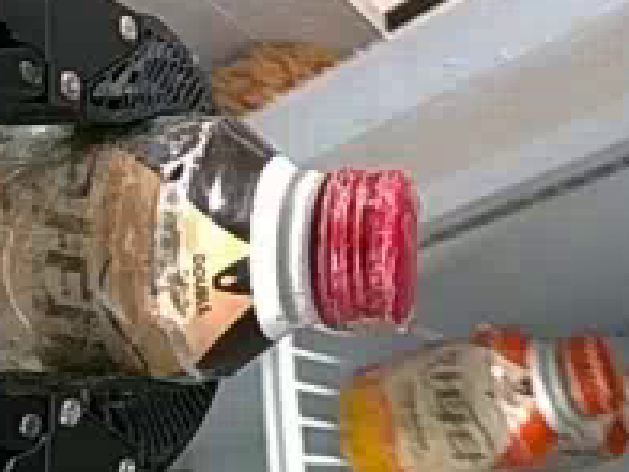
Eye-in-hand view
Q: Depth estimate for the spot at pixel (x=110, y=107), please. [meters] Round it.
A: Roughly 0.15 meters.
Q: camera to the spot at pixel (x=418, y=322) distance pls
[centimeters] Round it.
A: 45 centimeters, roughly.
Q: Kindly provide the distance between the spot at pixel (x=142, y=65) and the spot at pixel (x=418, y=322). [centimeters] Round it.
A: approx 32 centimeters
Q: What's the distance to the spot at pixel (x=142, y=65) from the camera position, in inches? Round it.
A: About 6 inches.
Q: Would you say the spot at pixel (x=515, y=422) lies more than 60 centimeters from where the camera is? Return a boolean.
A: false
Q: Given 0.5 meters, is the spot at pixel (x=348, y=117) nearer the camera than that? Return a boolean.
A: true
